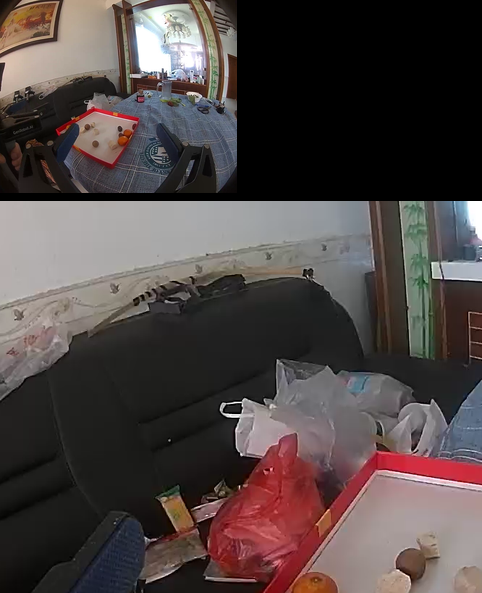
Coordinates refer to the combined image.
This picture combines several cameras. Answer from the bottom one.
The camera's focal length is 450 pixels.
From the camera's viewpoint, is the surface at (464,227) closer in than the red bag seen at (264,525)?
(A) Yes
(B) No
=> (B)
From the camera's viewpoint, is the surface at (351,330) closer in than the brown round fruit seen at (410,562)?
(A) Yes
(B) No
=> (B)
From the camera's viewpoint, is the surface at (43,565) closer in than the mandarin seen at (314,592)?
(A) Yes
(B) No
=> (B)
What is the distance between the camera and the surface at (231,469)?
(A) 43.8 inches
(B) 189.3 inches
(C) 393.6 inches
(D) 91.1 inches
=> (A)
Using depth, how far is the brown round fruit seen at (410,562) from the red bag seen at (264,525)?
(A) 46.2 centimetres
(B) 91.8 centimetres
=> (A)
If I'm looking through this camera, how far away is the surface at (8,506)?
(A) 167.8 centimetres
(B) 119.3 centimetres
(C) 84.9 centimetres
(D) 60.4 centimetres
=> (C)
